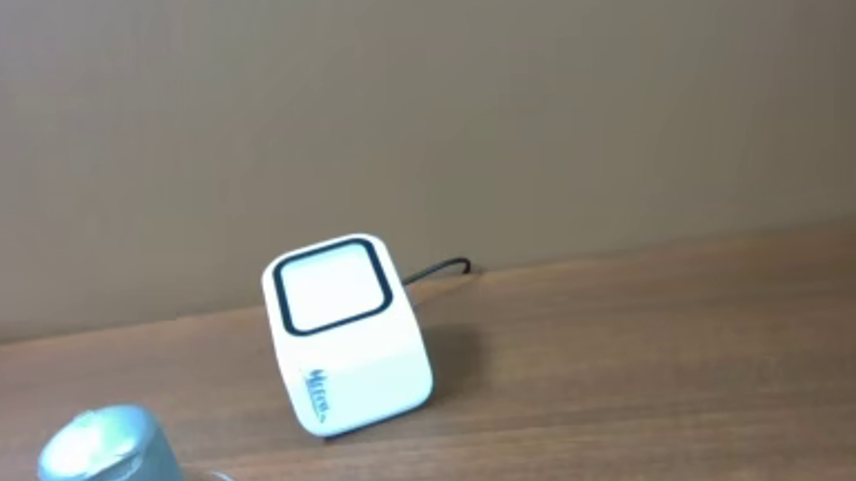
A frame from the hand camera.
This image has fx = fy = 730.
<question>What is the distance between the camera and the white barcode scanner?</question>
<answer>17.6 inches</answer>
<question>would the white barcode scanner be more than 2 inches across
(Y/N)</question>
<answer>Y</answer>
